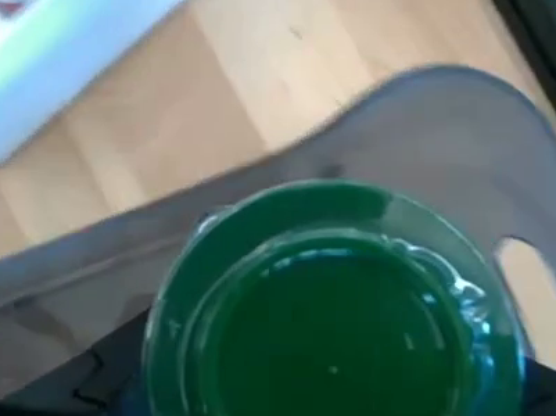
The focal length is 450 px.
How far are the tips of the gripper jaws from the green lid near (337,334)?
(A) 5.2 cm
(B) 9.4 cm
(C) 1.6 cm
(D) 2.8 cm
A
